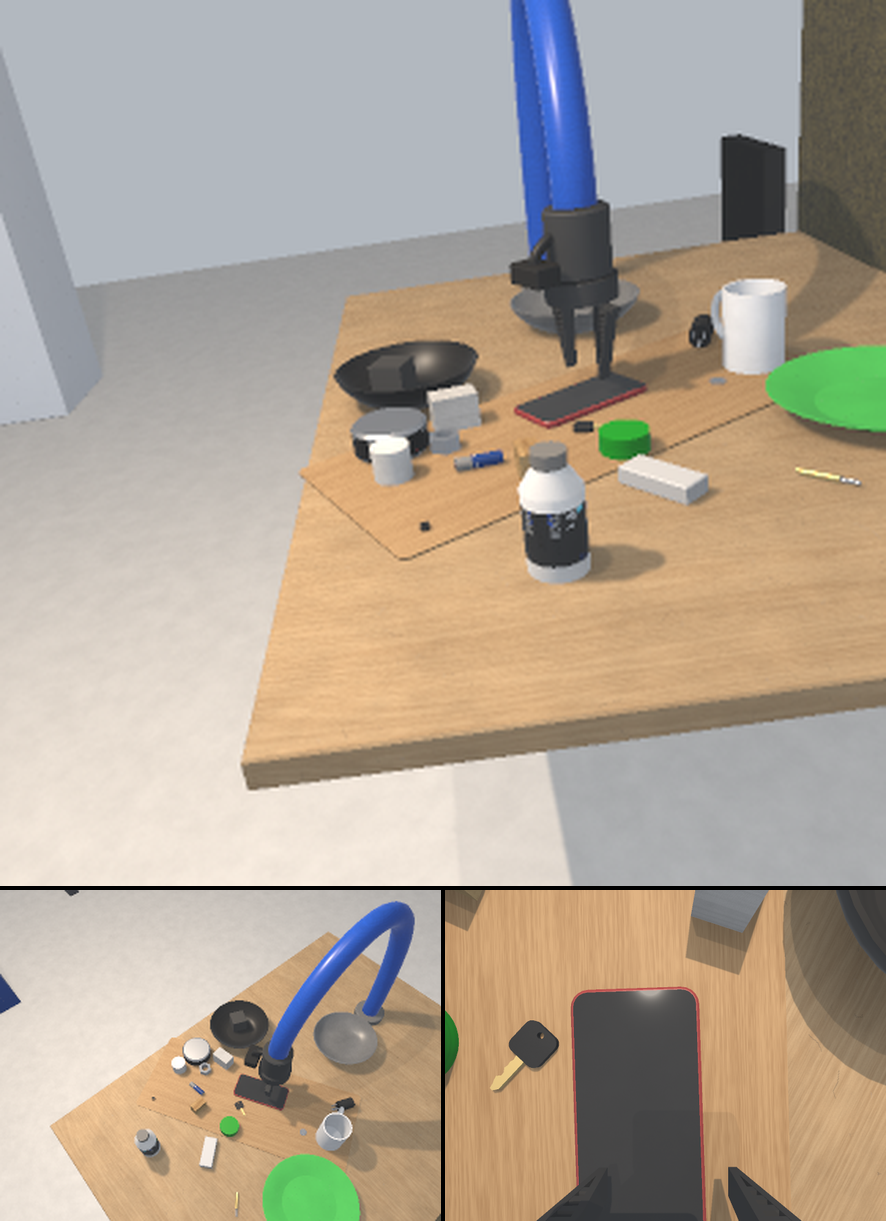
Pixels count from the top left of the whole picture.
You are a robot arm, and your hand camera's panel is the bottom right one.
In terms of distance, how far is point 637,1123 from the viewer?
0.137 meters

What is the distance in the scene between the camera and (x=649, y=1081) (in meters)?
0.137

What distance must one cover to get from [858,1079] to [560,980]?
187mm

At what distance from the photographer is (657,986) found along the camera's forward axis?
146 mm

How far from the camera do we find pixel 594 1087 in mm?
137

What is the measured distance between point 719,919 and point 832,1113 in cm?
13.2

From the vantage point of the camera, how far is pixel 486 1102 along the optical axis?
146 millimetres

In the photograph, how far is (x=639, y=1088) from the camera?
5.40 inches

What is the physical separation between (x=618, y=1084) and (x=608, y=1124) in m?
0.023

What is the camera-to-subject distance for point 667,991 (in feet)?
0.450

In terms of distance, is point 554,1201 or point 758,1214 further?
point 554,1201

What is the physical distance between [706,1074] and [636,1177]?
0.070 m

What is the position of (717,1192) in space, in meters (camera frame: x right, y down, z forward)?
(0.030, 0.081, 0.145)

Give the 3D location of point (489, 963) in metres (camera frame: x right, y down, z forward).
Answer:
(-0.104, -0.054, 0.146)

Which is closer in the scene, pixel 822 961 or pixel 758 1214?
pixel 758 1214

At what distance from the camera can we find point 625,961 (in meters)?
0.146

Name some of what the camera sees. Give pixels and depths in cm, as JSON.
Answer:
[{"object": "key", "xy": [528, 1051], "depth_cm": 14.2}, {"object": "phone", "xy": [640, 1100], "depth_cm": 13.7}]
